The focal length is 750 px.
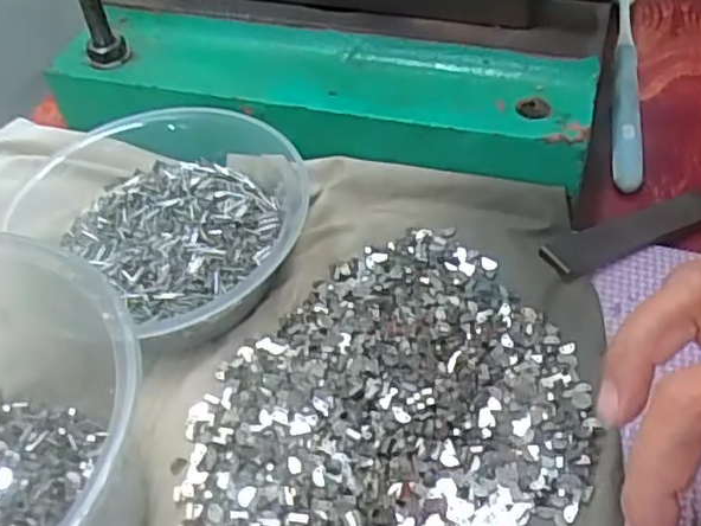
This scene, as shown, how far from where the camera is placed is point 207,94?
0.347m

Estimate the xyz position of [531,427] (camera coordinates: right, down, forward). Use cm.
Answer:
(6.4, 5.8, 26.2)

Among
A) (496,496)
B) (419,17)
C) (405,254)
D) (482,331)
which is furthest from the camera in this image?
(419,17)

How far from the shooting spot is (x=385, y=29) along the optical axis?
0.358m

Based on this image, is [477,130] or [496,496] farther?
[477,130]

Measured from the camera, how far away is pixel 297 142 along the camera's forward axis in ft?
1.126

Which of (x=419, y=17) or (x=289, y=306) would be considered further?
(x=419, y=17)

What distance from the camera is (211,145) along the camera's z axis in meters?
0.356

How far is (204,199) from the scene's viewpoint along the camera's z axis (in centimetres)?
33.0

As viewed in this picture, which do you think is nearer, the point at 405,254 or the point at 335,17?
the point at 405,254

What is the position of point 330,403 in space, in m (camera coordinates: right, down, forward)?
(-0.007, 0.049, 0.264)

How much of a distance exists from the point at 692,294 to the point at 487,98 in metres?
0.150

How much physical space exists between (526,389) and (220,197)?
0.153 meters

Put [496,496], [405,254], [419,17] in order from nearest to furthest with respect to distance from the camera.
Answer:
[496,496] < [405,254] < [419,17]

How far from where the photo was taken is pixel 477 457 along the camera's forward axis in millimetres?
254

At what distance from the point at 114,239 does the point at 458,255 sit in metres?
0.145

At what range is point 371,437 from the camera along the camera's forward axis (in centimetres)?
25.4

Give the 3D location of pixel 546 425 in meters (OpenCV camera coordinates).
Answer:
(0.069, 0.058, 0.262)

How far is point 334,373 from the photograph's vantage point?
27.2cm

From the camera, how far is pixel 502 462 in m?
0.254

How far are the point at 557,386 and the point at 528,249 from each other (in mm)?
68

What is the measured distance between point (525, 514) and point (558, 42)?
20.7cm

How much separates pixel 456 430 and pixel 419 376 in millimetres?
23
